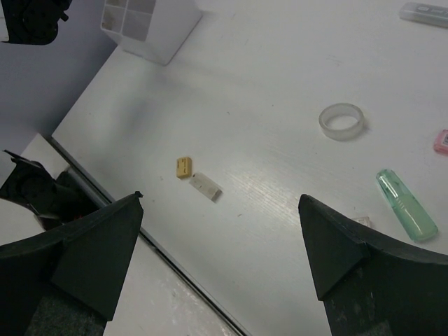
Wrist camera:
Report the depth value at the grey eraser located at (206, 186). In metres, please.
0.418 m from the camera.
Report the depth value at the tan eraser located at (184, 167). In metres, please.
0.448 m from the camera.
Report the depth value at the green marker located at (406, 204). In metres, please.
0.295 m from the camera.
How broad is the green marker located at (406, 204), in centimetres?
2.7 cm or so.
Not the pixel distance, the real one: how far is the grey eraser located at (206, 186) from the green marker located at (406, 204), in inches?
Somewhere around 10.2 in.
